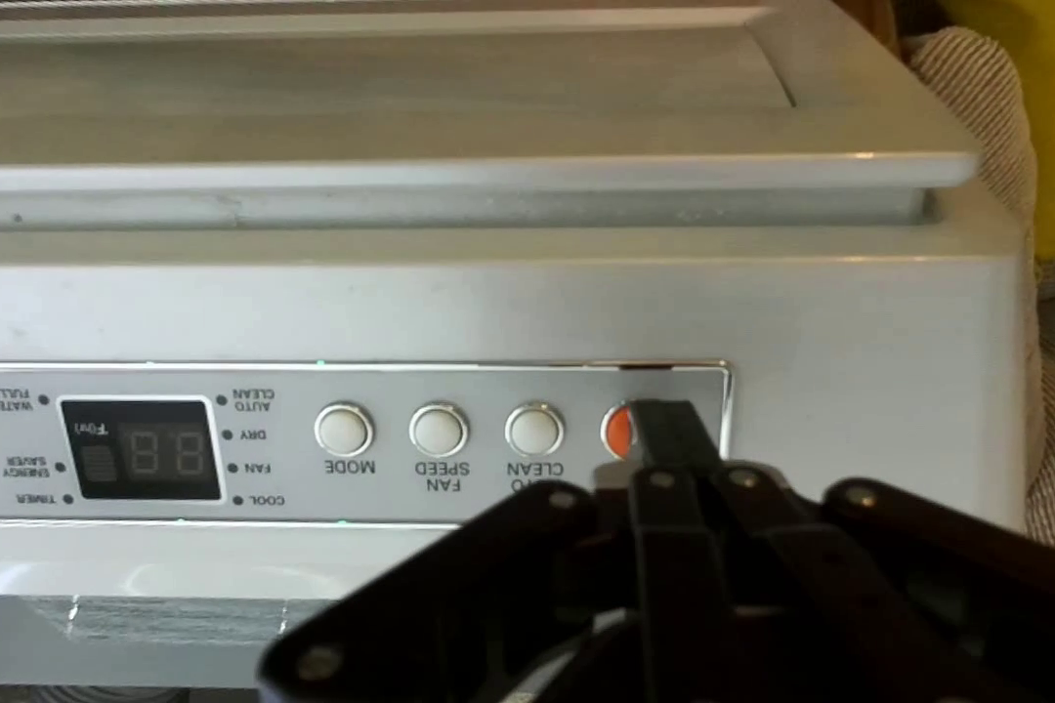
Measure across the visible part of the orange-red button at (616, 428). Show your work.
True size ~ 1.4 cm
Edge pixels: (614, 408), (619, 458)
Size in pixels = sqrt((619 - 614)**2 + (458 - 408)**2) = 50 px
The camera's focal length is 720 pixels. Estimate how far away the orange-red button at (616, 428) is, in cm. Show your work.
Distance = focal length * true size / size in pixels = 720 * 1.4 / 50 = 20.2 cm
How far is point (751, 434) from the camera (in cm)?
19.1
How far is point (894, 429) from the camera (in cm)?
18.9
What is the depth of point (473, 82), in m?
0.228
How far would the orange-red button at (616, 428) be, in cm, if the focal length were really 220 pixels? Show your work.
Distance = focal length * true size / size in pixels = 220 * 1.4 / 50 = 6.2 cm
